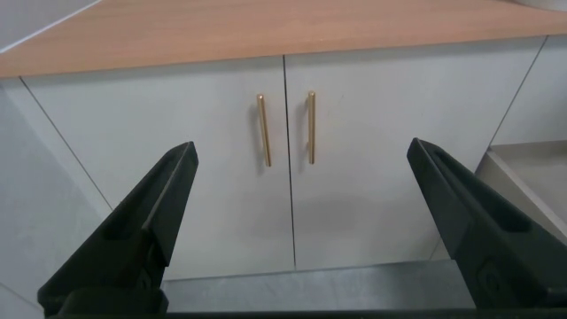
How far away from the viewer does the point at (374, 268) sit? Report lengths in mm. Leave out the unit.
938

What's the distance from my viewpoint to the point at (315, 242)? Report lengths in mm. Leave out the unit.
751

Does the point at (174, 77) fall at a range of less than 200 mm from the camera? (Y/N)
N

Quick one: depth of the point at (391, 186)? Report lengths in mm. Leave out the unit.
624

